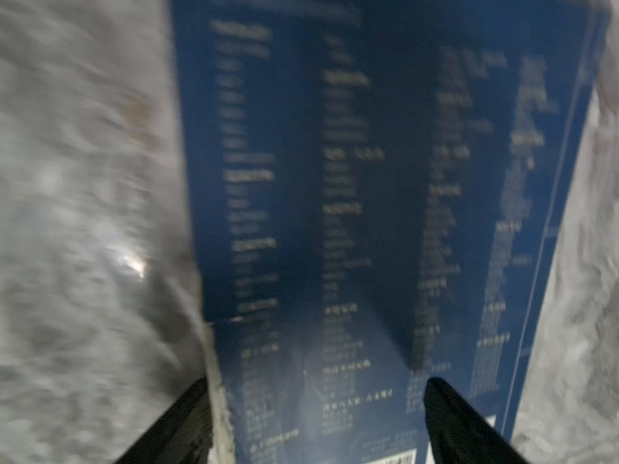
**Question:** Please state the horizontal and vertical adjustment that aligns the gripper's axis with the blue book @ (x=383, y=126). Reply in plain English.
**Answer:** You'd move 1.7cm right and 7.9cm up.

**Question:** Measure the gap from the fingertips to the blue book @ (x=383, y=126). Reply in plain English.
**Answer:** Roughly 8.6cm.

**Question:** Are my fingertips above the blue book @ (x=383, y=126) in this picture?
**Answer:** No.

